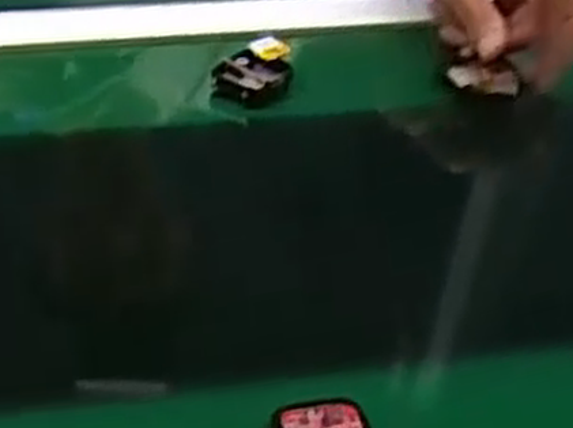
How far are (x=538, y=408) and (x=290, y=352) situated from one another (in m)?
0.314

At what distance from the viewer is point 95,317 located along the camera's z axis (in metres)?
1.116

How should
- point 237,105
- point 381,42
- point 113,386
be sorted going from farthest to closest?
point 113,386 > point 381,42 > point 237,105

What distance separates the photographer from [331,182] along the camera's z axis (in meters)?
1.118

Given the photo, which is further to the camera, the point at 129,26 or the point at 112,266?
the point at 112,266

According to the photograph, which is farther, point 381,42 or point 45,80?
point 45,80

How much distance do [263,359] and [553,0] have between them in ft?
1.935

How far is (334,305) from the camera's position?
1.120 meters

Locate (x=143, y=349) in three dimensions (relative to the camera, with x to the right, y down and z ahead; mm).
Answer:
(-153, 145, 1122)

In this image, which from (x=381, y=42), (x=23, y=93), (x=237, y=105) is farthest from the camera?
(x=23, y=93)

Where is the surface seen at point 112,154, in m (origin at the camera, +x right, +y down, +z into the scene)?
(-0.183, -0.063, 1.116)

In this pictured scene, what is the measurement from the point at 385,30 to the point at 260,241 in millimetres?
480

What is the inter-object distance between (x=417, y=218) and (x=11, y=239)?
0.447m

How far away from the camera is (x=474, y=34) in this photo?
0.651m

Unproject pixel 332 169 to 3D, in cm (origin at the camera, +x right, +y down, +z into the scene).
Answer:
(4.7, -4.5, 111.7)

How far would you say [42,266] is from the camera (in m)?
1.154

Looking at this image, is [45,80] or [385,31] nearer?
[385,31]

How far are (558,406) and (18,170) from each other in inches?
24.84

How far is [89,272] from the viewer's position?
111.9 centimetres

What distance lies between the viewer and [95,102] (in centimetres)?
78.2

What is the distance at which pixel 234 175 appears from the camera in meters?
1.130

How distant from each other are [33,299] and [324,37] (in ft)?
1.959

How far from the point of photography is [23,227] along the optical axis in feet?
3.837
